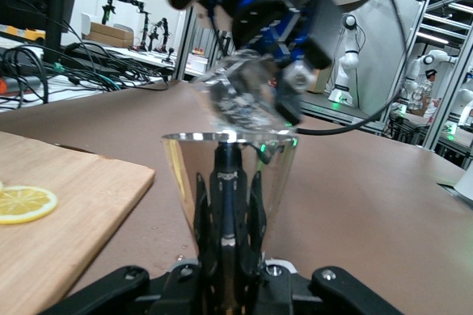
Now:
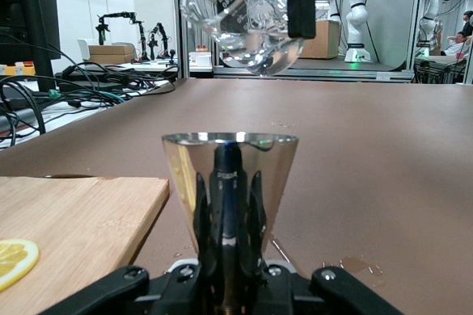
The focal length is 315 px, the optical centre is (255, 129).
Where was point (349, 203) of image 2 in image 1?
[292, 221]
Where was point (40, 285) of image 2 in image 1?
[59, 223]
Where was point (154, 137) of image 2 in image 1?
[145, 131]
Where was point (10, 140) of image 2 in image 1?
[17, 103]
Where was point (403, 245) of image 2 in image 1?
[320, 258]
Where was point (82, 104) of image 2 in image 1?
[80, 82]
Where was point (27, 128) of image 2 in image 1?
[31, 93]
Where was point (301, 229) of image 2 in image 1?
hidden
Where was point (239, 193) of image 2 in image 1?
moved
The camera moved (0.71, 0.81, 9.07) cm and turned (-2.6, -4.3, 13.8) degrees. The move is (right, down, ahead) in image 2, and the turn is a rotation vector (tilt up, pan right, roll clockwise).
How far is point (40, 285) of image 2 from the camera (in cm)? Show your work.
Match in image 1: (59, 223)
Lens distortion: small
With the camera's turn undone = (59, 223) rotated by (2.6, 4.3, -13.8) degrees = (117, 243)
Disparity in x = 117 - 40 = 77 px
Pixels from centre = 117 - 255 = -138 px
Depth = (focal length × move right - pixels from centre × move ahead) / disparity = (315 × 0.71 - (-138) × 9.07) / 77 = (223.65 - (-1251.66)) / 77 = 1475.31 / 77 = 19.2 cm
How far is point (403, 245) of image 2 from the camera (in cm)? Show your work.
Match in image 1: (320, 258)
Lens distortion: small
With the camera's turn undone = (320, 258) rotated by (2.6, 4.3, -13.8) degrees = (371, 222)
Disparity in x = 371 - 403 = -32 px
Pixels from centre = 371 - 255 = 116 px
Depth = (focal length × move right - pixels from centre × move ahead) / disparity = (315 × 0.71 - 116 × 9.07) / (-32) = (223.65 - 1052.12) / (-32) = -828.47 / (-32) = 25.9 cm
